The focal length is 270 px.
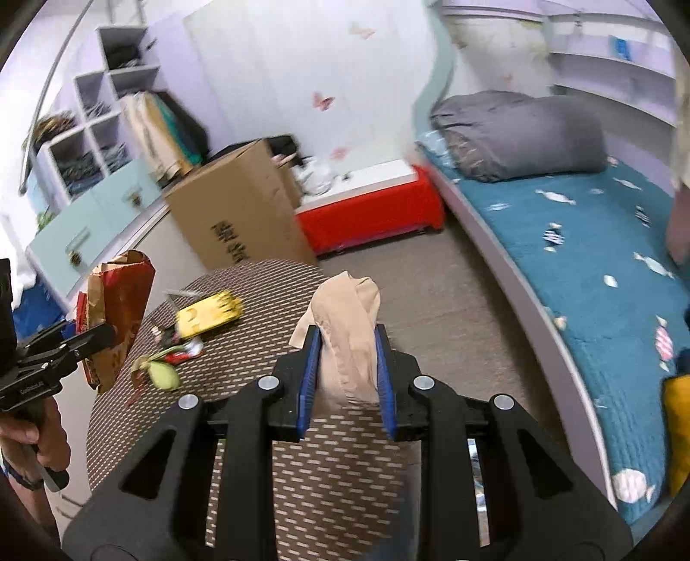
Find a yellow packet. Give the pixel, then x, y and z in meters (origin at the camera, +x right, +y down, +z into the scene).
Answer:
(209, 318), at (-0.190, 0.073, 0.329)

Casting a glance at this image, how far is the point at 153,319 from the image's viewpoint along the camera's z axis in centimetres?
43.5

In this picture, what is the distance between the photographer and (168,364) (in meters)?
0.300

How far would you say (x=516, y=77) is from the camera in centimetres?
114.4

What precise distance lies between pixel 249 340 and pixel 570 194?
119.9cm

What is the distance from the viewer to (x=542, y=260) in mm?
600

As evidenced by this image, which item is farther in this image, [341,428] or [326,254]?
[326,254]

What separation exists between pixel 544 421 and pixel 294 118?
191.4 centimetres

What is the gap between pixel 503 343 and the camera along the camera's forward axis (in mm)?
882

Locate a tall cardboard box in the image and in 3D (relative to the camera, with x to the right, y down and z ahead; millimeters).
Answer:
[242,207], at (-431, -240, 1018)

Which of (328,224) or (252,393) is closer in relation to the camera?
(252,393)

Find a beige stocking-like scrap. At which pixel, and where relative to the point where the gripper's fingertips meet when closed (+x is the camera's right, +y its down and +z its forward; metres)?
(347, 341), offset (-0.001, -0.006, -0.026)

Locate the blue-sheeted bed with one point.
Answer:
(604,259)

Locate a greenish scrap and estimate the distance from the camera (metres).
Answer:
(162,376), 0.282 metres

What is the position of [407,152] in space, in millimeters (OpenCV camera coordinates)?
(386, -722, 1557)

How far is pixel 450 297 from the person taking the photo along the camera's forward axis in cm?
115.4

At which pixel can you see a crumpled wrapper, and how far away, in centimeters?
(186,348), 32.8 centimeters

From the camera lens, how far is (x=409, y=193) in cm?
136.5

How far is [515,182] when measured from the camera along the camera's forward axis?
94.0 centimetres

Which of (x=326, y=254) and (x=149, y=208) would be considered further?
(x=326, y=254)

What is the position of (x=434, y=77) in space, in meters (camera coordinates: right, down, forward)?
(0.520, -1.119, 1.230)

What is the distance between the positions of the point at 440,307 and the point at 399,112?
114.7 centimetres

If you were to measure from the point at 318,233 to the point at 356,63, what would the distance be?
1048 millimetres
